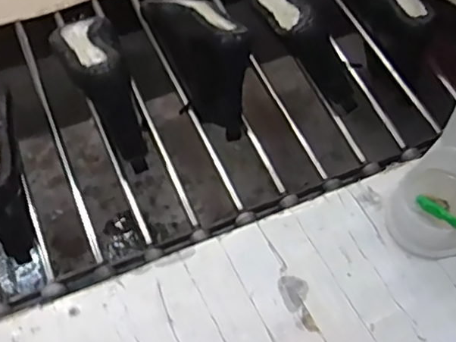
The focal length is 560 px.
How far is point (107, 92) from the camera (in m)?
0.646
